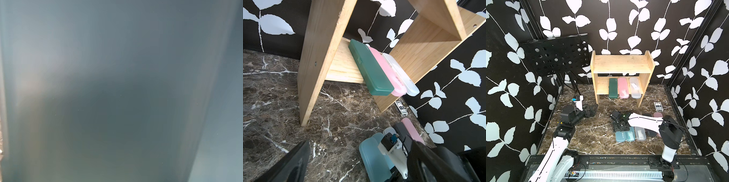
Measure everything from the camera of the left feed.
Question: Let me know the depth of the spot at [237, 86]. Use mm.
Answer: 123 millimeters

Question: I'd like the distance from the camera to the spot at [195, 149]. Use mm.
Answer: 133 millimeters

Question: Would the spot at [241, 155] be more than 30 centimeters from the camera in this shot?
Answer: nope

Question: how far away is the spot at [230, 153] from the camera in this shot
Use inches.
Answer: 5.4 inches

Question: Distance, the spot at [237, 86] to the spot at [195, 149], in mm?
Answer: 45 millimeters

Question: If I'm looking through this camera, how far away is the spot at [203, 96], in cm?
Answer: 12.3 centimeters

